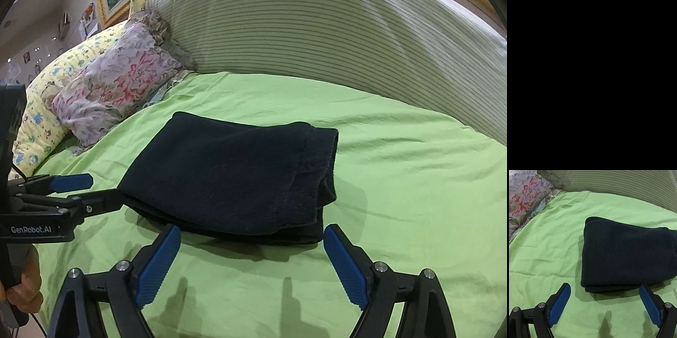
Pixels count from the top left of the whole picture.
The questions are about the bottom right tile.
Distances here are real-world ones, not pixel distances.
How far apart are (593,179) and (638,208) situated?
212 mm

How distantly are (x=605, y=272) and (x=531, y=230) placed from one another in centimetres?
25.2

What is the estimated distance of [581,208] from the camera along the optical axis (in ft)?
1.011

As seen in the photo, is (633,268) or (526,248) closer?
(633,268)

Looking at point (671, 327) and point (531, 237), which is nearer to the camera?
point (671, 327)

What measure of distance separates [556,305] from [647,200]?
43.9cm

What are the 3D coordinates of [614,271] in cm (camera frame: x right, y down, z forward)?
(3.2, 2.7, 15.1)

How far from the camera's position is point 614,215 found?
288mm

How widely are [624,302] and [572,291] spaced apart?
0.352 ft

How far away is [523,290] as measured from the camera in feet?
0.597

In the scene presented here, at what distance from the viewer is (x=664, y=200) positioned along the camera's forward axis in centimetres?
30.1

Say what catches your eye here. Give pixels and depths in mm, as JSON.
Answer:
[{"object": "striped headboard", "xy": [631, 175], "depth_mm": 271}, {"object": "lime-green bedsheet", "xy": [541, 244], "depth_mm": 236}]

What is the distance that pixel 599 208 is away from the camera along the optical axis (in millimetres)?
304

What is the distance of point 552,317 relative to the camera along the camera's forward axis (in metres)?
0.066

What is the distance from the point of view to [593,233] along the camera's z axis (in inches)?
6.80

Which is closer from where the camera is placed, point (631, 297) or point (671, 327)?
point (671, 327)

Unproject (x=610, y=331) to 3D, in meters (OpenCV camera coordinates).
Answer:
(0.028, 0.143, 0.147)

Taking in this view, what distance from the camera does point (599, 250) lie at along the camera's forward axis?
0.160 metres
